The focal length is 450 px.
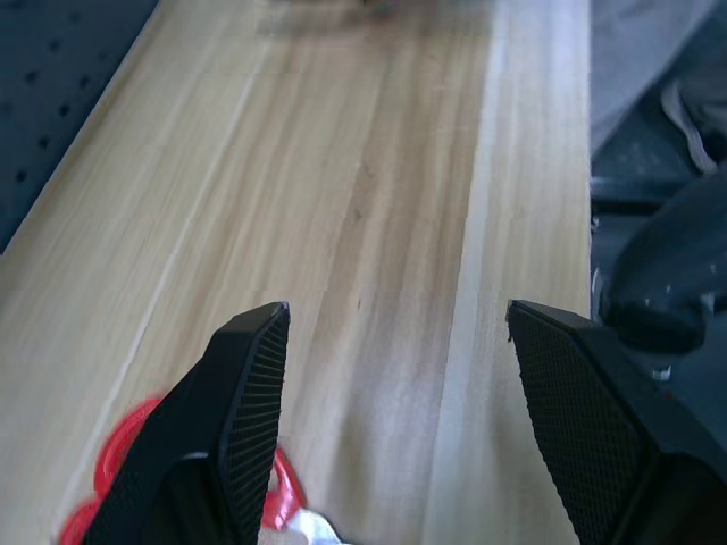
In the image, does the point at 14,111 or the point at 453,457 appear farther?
the point at 14,111

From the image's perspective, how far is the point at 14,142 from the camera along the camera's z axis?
0.237 meters

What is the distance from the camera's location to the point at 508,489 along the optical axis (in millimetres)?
159

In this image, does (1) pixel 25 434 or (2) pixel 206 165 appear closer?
(1) pixel 25 434

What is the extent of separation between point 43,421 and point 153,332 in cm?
6.2

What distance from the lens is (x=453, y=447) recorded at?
16.8cm

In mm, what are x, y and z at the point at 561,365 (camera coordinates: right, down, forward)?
(35, 16, 79)

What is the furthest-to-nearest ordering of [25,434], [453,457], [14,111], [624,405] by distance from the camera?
[14,111]
[25,434]
[453,457]
[624,405]

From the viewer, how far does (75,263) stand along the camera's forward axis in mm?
234

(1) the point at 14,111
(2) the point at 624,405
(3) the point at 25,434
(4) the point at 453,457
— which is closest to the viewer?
(2) the point at 624,405

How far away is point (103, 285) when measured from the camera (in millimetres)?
225

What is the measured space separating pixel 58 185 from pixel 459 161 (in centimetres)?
22.8

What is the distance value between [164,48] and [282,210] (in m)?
0.167

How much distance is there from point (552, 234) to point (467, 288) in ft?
0.153

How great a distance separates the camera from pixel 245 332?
81mm

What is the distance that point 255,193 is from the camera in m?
0.233

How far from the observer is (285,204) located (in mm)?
227

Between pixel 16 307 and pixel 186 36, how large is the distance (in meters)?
0.200

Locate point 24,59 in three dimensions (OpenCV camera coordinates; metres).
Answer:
(-0.179, -0.114, 0.234)

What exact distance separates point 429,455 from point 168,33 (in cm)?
31.3

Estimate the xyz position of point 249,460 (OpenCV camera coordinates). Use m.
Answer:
(-0.018, 0.029, 0.069)

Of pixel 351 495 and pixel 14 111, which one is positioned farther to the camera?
pixel 14 111

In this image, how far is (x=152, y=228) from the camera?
9.23 inches
